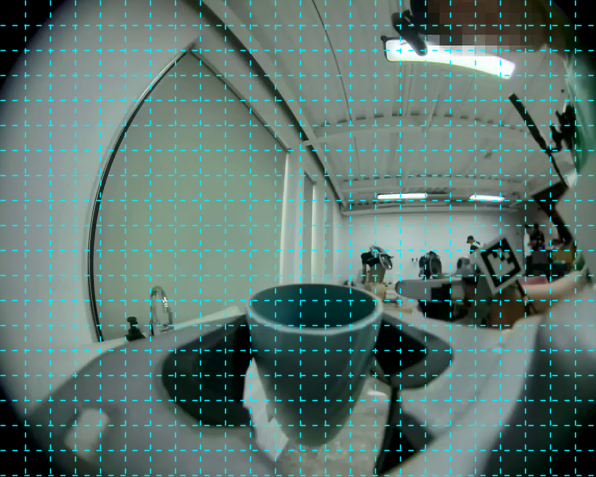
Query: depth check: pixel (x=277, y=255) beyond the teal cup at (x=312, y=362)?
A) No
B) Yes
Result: B
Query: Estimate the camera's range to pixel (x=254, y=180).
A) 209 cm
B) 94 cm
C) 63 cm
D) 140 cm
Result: D
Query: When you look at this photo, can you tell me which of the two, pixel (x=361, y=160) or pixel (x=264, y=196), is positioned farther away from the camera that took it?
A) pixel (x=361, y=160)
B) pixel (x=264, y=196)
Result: A
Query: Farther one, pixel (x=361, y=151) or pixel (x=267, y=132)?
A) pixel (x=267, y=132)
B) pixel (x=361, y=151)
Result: B
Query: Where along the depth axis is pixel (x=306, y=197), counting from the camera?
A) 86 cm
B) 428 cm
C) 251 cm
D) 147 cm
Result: C
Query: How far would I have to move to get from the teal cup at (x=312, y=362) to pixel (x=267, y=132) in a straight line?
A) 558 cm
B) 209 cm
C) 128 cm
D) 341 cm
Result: B
